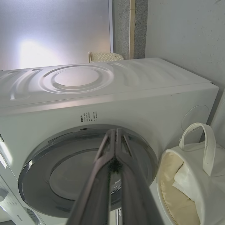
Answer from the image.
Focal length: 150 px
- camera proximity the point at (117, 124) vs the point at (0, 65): the point at (117, 124)
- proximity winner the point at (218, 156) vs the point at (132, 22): the point at (218, 156)
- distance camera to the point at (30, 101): 17 in
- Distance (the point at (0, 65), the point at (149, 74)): 44 in
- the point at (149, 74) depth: 24 in
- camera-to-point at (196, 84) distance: 20 in
